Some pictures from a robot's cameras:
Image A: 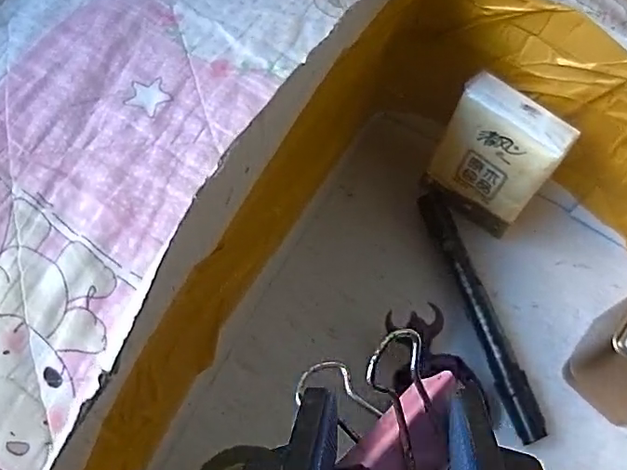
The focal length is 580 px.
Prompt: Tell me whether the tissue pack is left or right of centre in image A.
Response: right

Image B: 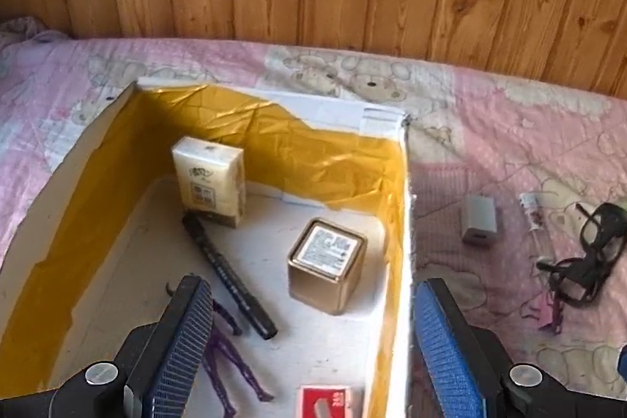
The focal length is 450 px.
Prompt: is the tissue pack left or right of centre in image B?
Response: left

